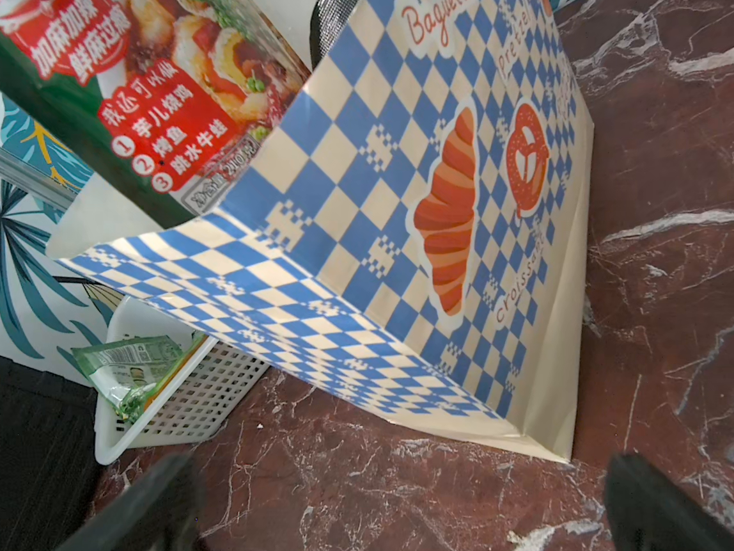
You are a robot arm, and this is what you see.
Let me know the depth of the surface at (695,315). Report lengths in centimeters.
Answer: Roughly 27.1 centimeters.
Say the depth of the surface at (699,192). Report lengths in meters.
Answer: Roughly 0.300 meters.
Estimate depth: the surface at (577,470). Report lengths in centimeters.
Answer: Roughly 28.2 centimeters.
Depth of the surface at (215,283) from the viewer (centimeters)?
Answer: Roughly 15.8 centimeters.
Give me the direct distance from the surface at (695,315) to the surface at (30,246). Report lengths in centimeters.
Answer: Roughly 102.7 centimeters.
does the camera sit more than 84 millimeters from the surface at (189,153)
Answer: Yes.
